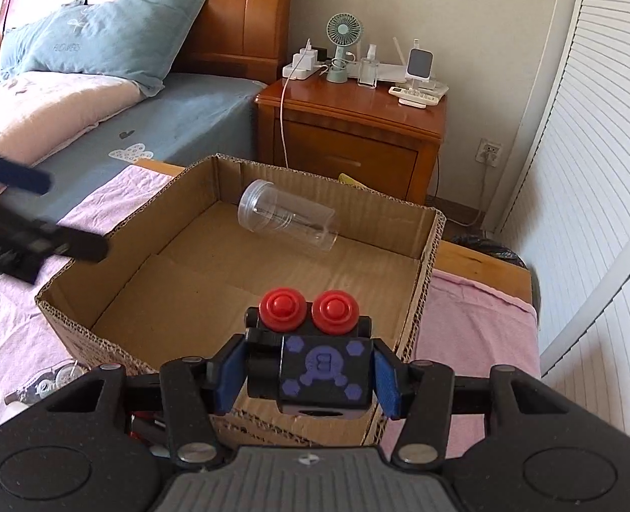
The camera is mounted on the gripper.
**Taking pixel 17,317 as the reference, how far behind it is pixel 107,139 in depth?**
43.5 cm

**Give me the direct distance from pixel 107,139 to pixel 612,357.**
102.4 cm

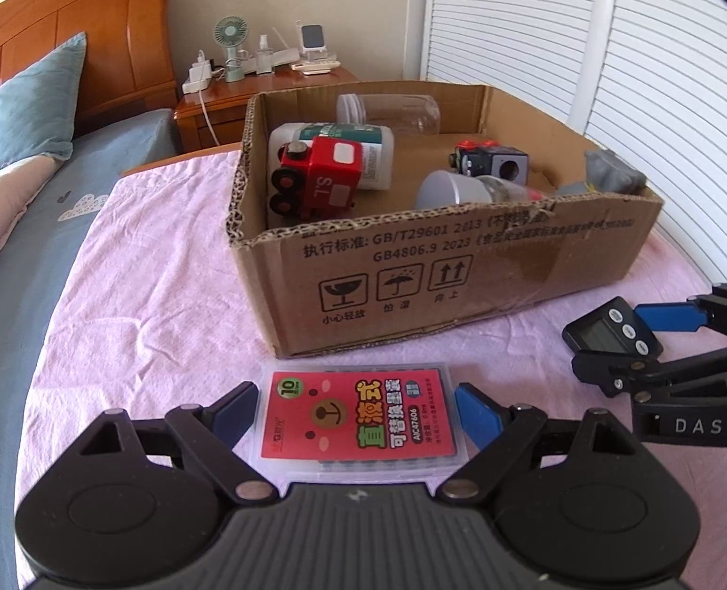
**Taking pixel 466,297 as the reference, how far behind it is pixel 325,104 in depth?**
13.2 cm

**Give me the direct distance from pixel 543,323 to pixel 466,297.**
6.4 cm

